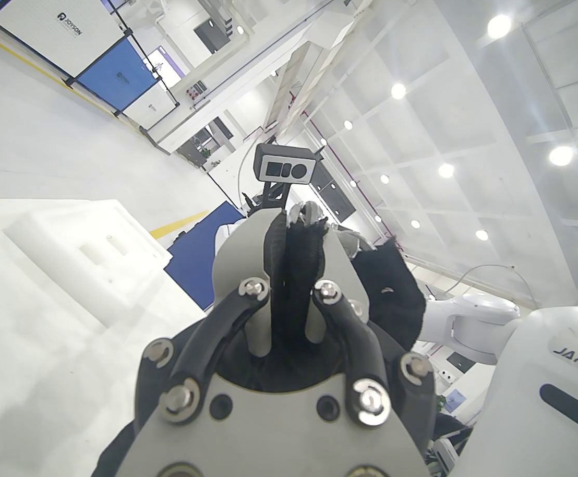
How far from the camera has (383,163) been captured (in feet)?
17.79

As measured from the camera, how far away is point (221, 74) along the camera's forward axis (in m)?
4.18

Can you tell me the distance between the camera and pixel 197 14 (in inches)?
196.71

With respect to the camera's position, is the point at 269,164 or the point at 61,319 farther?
the point at 61,319

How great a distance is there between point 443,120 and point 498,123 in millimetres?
766

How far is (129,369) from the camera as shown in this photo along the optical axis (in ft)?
1.11

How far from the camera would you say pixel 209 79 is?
4188 millimetres

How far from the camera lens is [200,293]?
1328 millimetres

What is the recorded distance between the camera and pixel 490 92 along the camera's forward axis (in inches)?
102.08

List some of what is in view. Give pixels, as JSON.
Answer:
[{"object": "floppy black cloth", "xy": [390, 287]}]

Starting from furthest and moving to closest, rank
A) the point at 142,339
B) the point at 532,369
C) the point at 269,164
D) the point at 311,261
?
1. the point at 142,339
2. the point at 532,369
3. the point at 269,164
4. the point at 311,261

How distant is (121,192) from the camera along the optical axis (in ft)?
7.32

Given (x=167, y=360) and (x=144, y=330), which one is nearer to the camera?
(x=167, y=360)

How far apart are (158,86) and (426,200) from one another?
17.529ft

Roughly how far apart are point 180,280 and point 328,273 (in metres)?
1.38

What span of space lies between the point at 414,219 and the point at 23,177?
20.870 feet

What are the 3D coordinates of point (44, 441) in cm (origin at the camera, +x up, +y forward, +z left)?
(-18.4, 19.3, 22.0)

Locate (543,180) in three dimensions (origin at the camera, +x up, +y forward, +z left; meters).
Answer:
(0.651, 2.749, -2.897)
